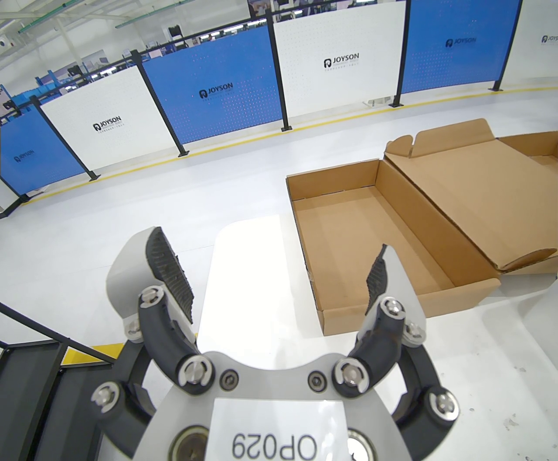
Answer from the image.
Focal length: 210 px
How far off is pixel (164, 294) from whoever took this picture?
Answer: 8.5 cm
Can you tell if pixel (404, 325) is more than 4.9 cm away from the camera?
Answer: yes
Estimate, in the real 3D scene, the distance from pixel (114, 47) to pixel (474, 325).
Answer: 470.6 cm
Pick the nearer of pixel (112, 342) and pixel (474, 325).
Answer: pixel (474, 325)
What's the depth of pixel (114, 47) in this frame?
Answer: 285.6 cm
Along the viewing direction, how far away is pixel (133, 21)?
Answer: 268.3 cm
Work out how far pixel (265, 209) is from the camera's viewpoint.
Answer: 161.0 cm
Not the pixel distance, the real one: how far is pixel (133, 21) from pixel (164, 294)?
Answer: 445.1 cm
